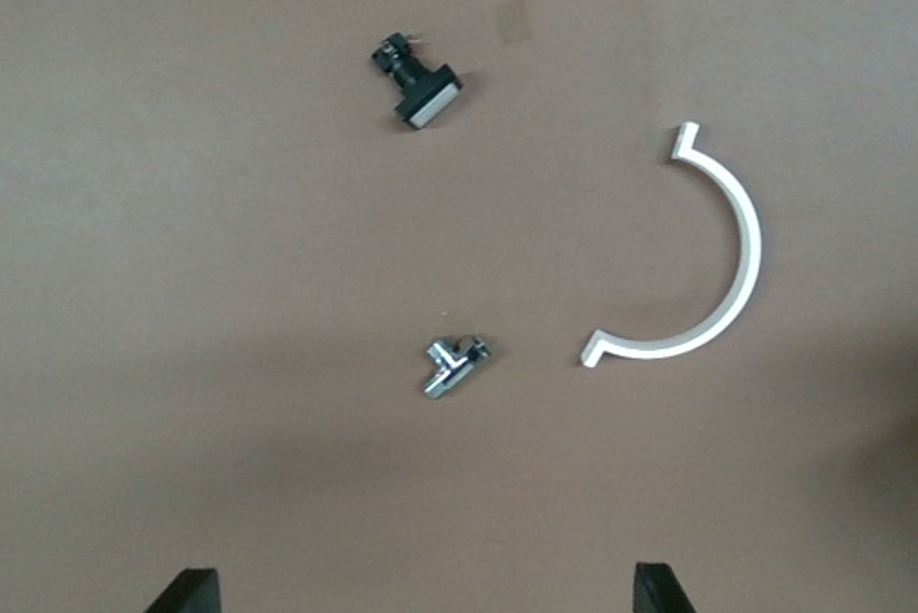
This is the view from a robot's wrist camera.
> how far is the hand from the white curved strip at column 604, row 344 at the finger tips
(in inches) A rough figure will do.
The fingertips are 15 in from the white curved strip at column 604, row 344.
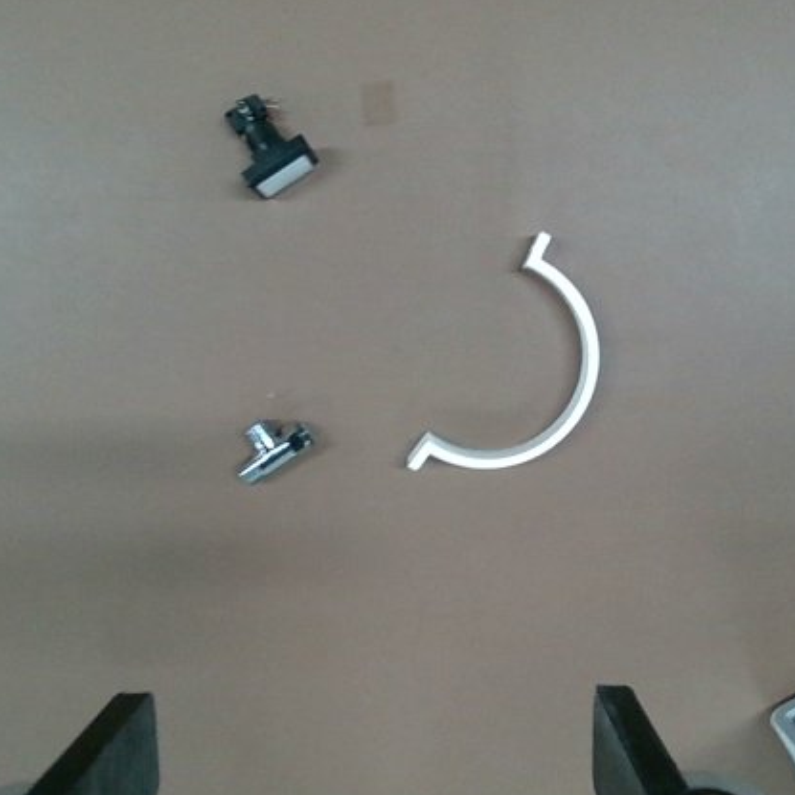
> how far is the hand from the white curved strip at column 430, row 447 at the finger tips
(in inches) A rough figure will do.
The fingertips are 15 in from the white curved strip at column 430, row 447.
